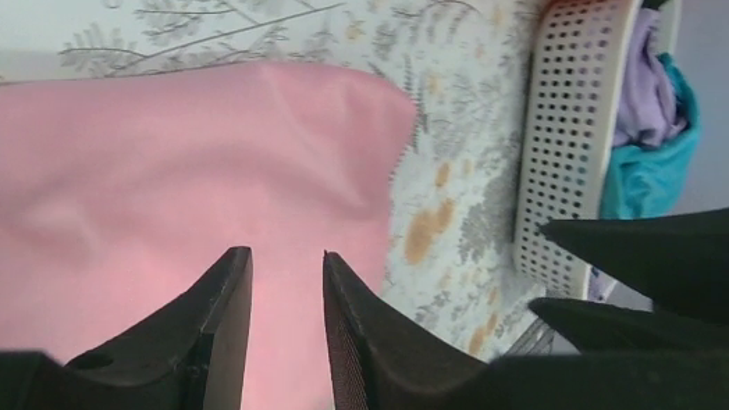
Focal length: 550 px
[INFO] the pink cloth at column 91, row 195 distance (gripper tips): 3.5 in
